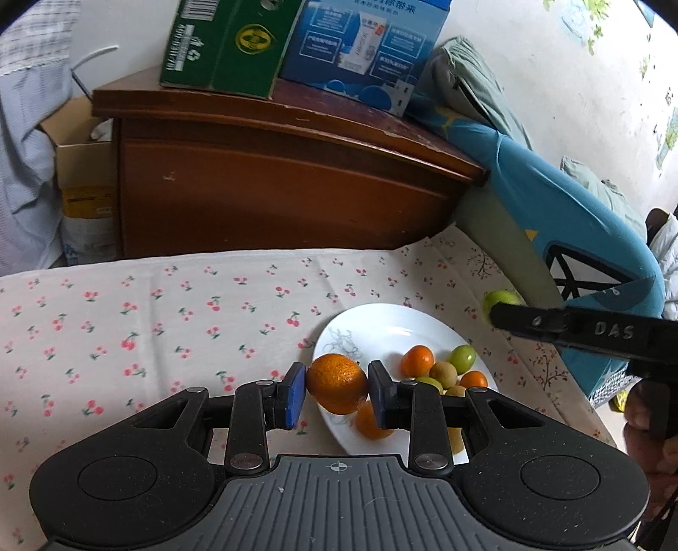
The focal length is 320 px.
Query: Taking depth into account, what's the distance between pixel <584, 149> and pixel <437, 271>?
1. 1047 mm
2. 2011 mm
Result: 1
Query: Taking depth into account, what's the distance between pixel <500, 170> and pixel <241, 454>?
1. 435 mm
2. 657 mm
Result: 1
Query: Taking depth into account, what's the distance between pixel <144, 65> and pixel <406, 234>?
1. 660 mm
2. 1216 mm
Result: 1
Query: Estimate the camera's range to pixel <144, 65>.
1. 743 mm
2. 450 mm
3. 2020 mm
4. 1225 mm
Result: 2
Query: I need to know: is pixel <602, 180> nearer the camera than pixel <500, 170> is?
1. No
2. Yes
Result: 1
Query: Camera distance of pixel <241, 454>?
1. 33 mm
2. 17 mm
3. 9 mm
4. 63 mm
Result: 4
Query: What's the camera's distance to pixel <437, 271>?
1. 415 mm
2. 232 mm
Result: 1
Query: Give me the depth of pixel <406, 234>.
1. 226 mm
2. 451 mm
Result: 2
